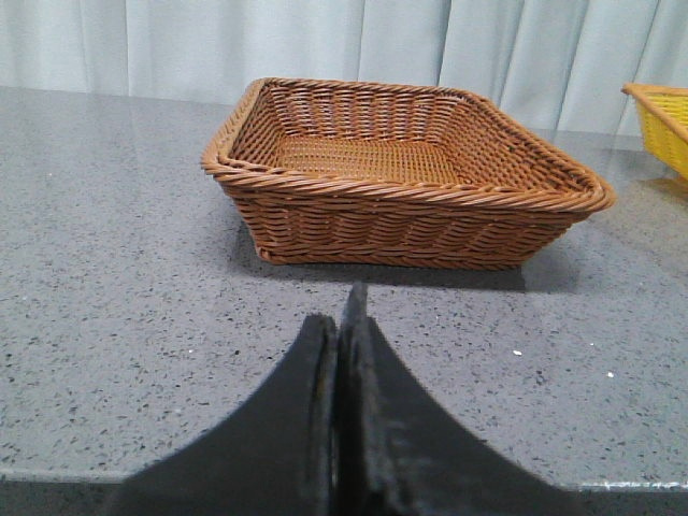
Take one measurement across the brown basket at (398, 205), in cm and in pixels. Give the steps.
Actual span ≈ 23.6 cm
Edge pixels: (203, 168), (604, 179)
Span in the image = √((604 − 203)² + (179 − 168)²) = 401 px
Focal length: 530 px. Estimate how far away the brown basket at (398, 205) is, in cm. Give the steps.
Distance from the camera = focal length × actual span ÷ span in the image = 530 × 23.6 ÷ 401 = 31.2 cm
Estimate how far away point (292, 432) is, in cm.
7.0
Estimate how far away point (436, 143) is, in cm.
58.2
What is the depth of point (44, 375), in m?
0.221
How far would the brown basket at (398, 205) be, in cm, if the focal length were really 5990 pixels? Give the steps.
Distance from the camera = focal length × actual span ÷ span in the image = 5990 × 23.6 ÷ 401 = 352.5 cm
